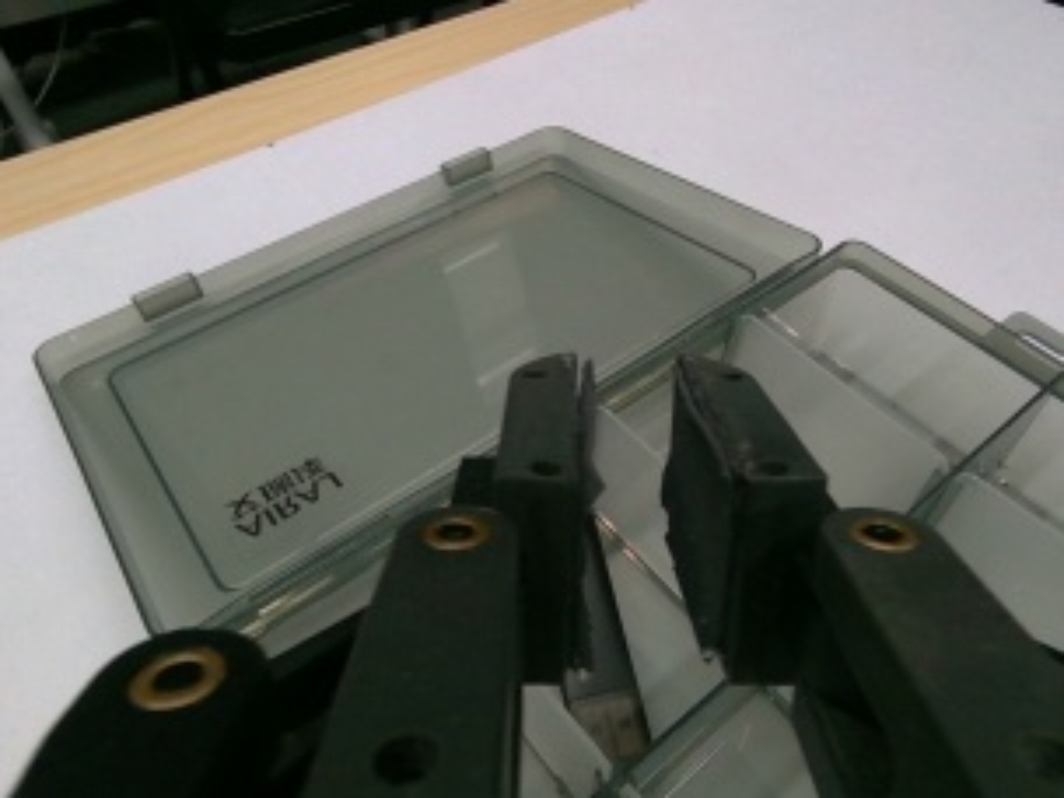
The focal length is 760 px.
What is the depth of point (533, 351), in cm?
23.7
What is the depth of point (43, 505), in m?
0.204
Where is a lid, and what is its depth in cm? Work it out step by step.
Position in the image: (278, 397)
Edges: (99, 501), (743, 208)
Span in the image = √((743 - 99)² + (501 - 208)²) = 708 px
True span ≈ 20.6 cm
Distance = focal length × true span / span in the image = 760 × 20.6 / 708 = 22.1 cm
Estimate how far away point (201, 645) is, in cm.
6.5
